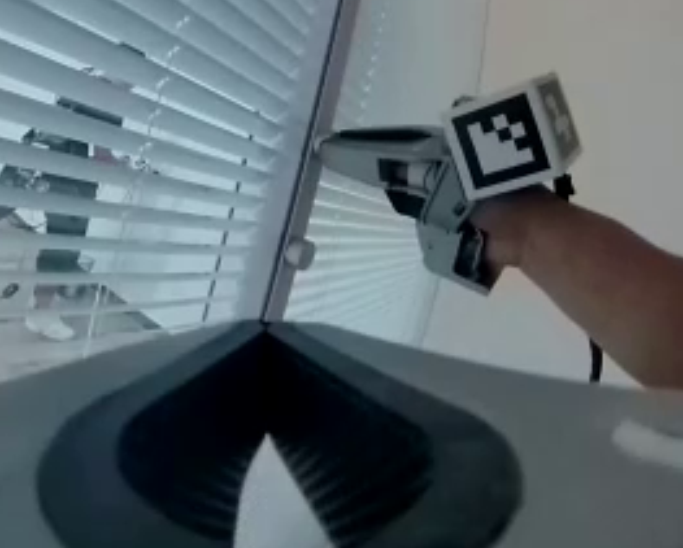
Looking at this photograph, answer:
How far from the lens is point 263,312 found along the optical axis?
404 millimetres

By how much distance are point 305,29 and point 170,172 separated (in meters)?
0.20

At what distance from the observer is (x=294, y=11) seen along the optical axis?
0.970 feet

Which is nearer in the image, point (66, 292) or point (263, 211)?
point (66, 292)

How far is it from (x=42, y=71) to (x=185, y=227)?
157mm

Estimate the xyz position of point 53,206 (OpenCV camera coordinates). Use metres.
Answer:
(-0.158, -0.027, 0.181)

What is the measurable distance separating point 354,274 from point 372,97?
274 millimetres

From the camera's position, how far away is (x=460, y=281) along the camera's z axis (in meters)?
0.33

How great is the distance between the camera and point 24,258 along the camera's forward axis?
17.8 cm

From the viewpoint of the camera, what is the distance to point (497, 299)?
1402 mm

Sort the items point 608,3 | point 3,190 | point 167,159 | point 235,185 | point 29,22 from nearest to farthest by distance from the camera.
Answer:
point 29,22
point 3,190
point 167,159
point 235,185
point 608,3

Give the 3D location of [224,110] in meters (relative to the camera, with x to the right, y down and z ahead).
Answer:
(-0.088, -0.122, 0.272)

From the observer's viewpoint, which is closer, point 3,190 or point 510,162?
point 3,190

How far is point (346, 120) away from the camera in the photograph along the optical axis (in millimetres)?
446

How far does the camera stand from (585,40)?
1.28 metres

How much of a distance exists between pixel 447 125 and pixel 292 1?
188 millimetres

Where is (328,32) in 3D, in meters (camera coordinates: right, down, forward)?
(-0.005, -0.239, 0.344)

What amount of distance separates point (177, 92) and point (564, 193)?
0.29 metres

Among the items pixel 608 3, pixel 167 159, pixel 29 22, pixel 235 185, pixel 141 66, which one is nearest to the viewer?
pixel 29 22

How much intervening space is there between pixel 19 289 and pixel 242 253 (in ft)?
0.65

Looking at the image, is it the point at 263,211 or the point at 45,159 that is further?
the point at 263,211

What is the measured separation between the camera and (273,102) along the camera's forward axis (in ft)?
1.04

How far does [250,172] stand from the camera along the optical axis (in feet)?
1.06
